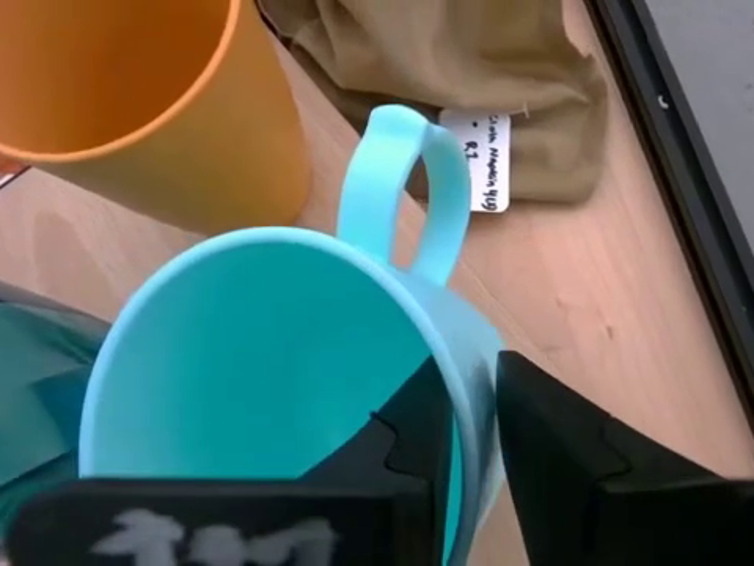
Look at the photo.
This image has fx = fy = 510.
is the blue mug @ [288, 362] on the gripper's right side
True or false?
False
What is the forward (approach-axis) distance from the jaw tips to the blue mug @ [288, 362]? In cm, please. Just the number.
3.9
